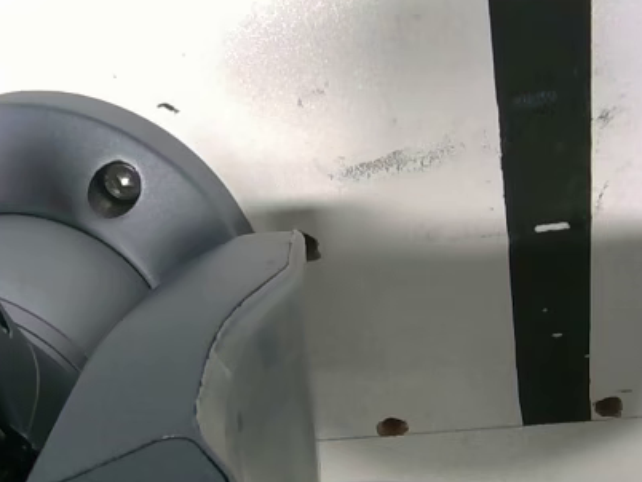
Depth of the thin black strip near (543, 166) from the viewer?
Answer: 5.9 in
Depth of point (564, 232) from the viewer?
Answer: 6.2 in
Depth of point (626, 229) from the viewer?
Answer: 6.1 in
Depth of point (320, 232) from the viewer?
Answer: 6.4 in
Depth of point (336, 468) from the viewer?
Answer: 8.2 in
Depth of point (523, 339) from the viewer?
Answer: 6.9 in
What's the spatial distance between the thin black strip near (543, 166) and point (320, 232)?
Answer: 2.2 in
